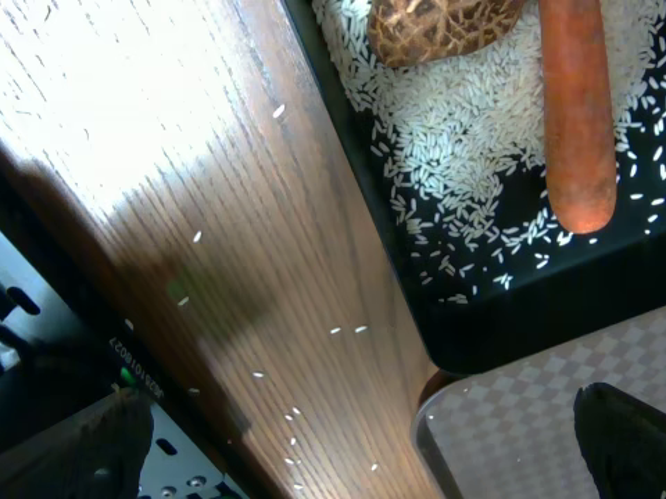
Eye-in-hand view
How far left or right should I steer the arm to line up with the carrot @ (580, 168)? (Unit: cm)
Estimate: 9.2 cm right.
How far forward along the approach axis does the carrot @ (580, 168) sit relative to the gripper's fingertips? (Unit: cm)
Roughly 11.4 cm ahead of the tips.
How far is the black tray @ (615, 277) from the end effector fingertips? (Unit: cm)
About 20.3 cm.
